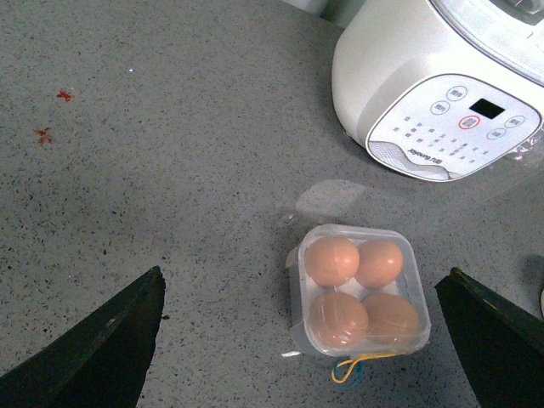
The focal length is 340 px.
Tell me how far into the scene the box at (297, 281) sits, measured from the camera. (in cm) Roughly is fine. Return JSON.
Answer:
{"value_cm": 28}
Okay, the spot at pixel (252, 225) versus the spot at pixel (203, 95): which one's closer to the camera? Return JSON.
Answer:
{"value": "spot at pixel (252, 225)"}
Let me check the distance from the box at (297, 281) to the spot at pixel (72, 104). (in cm) Roughly is fine. Return JSON.
Answer:
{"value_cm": 25}
The spot at pixel (282, 307) is how far from the camera? (in cm) Roughly is fine. Return JSON.
Answer:
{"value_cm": 29}
Is the spot at pixel (158, 394) nearer to the point the photo was taken from than the spot at pixel (72, 104)? Return JSON.
Answer:
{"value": true}
Find the difference in distance from the camera, the spot at pixel (62, 135) versus the spot at pixel (99, 349). (in cm) Roughly is fine. Return JSON.
Answer:
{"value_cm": 21}
For the log: distance between the spot at pixel (99, 349) and the spot at pixel (282, 307)? (in cm) Roughly is fine. Return JSON.
Answer:
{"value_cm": 23}
How far is the spot at pixel (252, 225) to the spot at pixel (62, 135)? (in cm) Roughly is fine. Return JSON.
Answer:
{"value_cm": 18}
